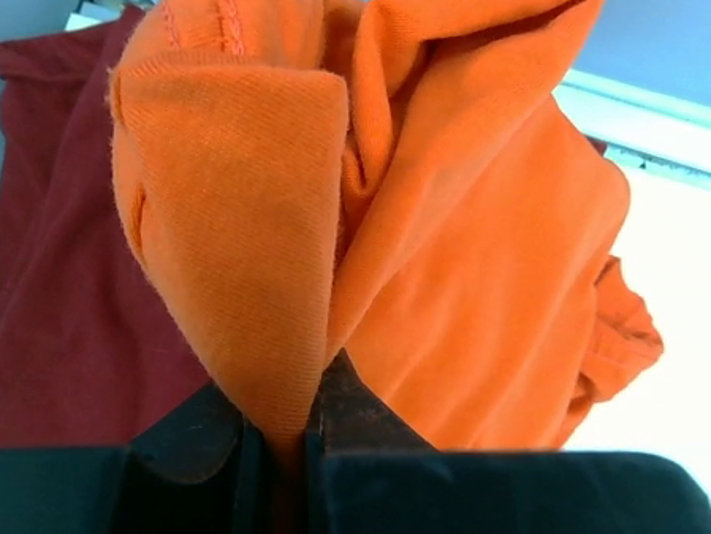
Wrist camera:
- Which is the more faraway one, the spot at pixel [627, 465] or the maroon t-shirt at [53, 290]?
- the maroon t-shirt at [53, 290]
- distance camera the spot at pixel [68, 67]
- 31.0 centimeters
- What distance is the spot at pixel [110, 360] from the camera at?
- 28.7 centimeters
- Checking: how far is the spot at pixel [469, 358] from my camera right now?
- 20.3 centimeters
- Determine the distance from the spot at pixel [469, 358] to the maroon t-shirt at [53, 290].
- 20.4 centimeters
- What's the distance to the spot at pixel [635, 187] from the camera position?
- 29.2 centimeters
